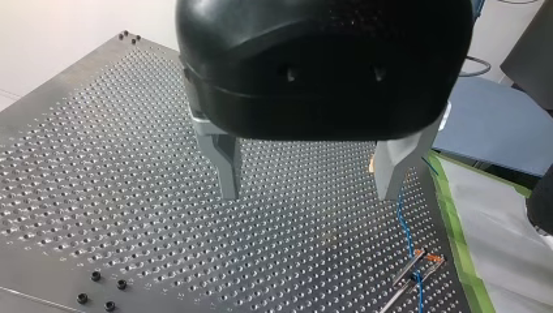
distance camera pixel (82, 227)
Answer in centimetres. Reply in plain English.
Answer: Pixel (82, 227) lies at roughly 49.8 cm from the camera.
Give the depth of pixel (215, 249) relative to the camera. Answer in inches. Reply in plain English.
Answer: Along the camera's viewing axis, pixel (215, 249) is 21.4 in out.
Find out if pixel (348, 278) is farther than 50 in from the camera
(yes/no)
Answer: No
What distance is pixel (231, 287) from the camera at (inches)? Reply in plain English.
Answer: The depth of pixel (231, 287) is 19.9 in.
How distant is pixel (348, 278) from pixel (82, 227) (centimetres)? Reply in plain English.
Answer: From pixel (82, 227) to pixel (348, 278) it is 37.1 cm.
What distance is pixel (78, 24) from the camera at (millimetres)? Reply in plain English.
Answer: In this image, the depth of pixel (78, 24) is roughly 1411 mm.
